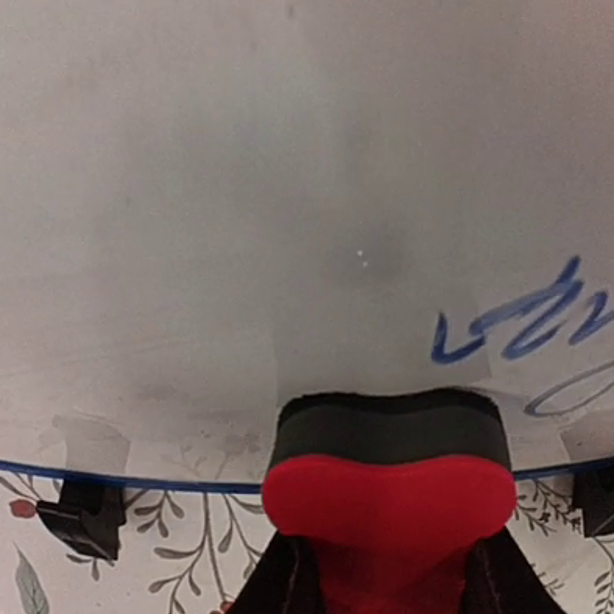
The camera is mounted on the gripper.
[request] What move in the plane normal to the approach direction makes the tool tip face the whiteboard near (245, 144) head-on, in inches? Use a full sentence.
[reply] The planar move that aligns the end effector with the whiteboard is 0.6 inches left and 2.9 inches up.
